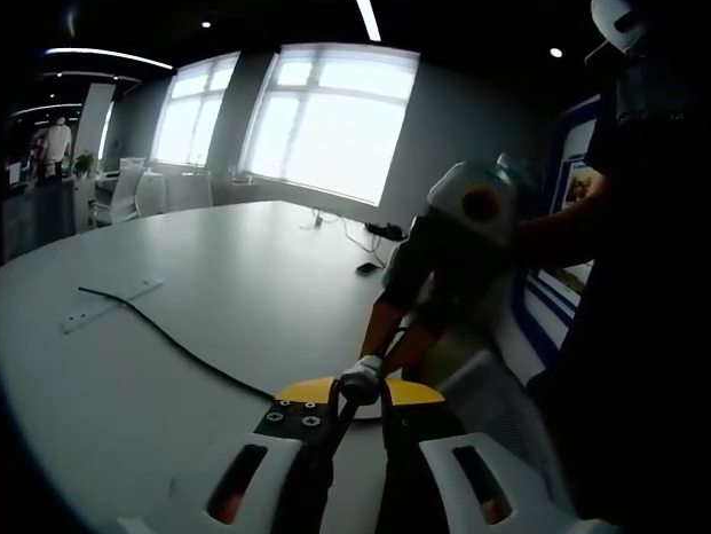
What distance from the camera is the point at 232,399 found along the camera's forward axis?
0.905 feet

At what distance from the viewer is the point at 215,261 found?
65.2 centimetres

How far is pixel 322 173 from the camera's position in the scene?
2466 millimetres

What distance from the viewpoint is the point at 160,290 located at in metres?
0.43

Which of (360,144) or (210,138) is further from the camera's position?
(210,138)

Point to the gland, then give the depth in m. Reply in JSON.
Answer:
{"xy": [361, 378], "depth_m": 0.116}

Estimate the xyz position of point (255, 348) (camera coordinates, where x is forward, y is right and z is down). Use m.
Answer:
(0.391, -0.179, 0.146)

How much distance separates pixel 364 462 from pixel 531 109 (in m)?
2.93

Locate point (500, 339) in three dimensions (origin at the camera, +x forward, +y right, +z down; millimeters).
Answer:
(1998, 1428, 711)

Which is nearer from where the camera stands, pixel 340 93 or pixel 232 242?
pixel 232 242

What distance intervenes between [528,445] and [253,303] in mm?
566

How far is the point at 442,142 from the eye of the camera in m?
1.99

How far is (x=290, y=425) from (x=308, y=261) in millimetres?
814

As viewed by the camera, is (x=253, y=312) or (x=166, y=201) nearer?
(x=253, y=312)

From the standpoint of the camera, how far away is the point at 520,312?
177.7 cm

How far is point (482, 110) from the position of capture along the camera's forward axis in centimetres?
177.0

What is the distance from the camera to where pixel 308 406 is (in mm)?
80

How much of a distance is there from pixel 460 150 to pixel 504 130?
547mm
